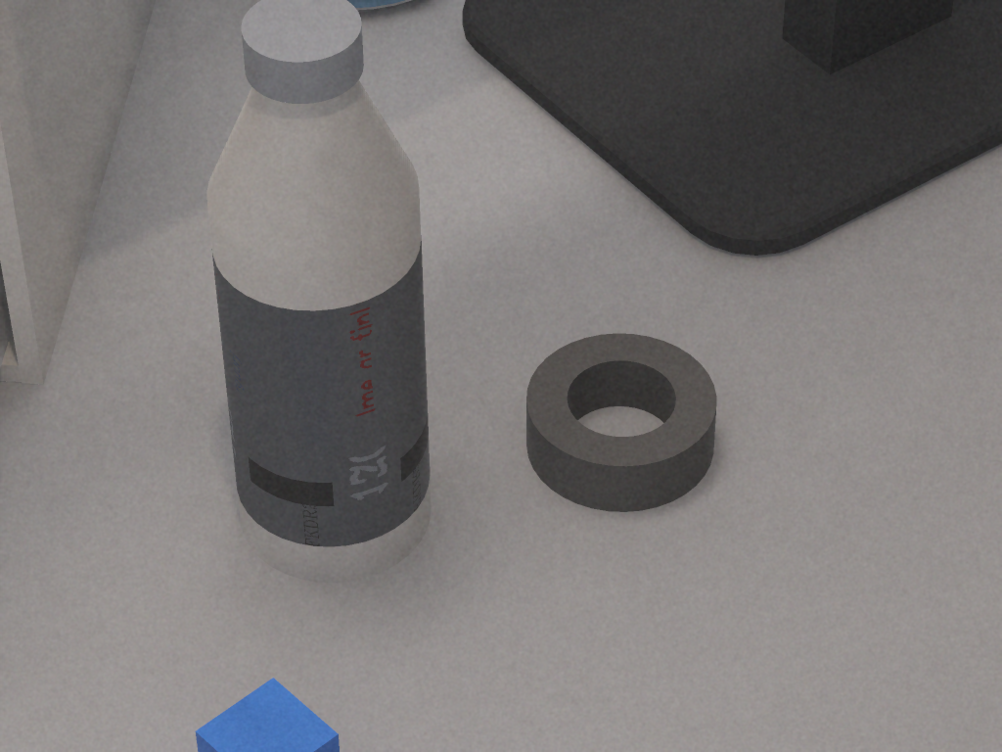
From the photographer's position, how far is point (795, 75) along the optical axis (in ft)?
3.159

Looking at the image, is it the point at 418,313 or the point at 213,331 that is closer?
the point at 418,313

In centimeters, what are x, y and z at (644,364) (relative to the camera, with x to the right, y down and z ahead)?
(4.3, -0.3, 84.9)

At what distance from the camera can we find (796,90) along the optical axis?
37.69 inches

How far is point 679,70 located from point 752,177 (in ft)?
0.199

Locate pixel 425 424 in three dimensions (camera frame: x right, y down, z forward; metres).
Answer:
(-0.021, 0.014, 0.800)

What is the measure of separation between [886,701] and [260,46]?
0.248m

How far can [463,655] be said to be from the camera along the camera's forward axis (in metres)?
0.793

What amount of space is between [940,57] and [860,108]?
0.040 m

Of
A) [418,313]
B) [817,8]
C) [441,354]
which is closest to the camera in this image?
[418,313]

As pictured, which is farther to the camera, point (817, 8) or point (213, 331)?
point (817, 8)

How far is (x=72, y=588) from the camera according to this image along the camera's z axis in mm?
812

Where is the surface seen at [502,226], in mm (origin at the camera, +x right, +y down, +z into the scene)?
(0, -48, 924)

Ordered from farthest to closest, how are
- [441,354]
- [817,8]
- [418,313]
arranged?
[817,8], [441,354], [418,313]

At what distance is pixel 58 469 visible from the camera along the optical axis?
2.776 feet

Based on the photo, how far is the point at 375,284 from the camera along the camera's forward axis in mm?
741

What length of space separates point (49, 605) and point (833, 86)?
1.069 feet

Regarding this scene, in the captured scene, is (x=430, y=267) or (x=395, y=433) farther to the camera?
(x=430, y=267)

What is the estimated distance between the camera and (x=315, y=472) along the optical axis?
0.782m

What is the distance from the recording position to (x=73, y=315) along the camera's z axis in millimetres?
895

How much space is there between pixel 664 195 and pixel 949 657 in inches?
7.94

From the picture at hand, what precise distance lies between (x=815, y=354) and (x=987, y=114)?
0.406ft

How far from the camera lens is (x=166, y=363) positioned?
0.879 metres
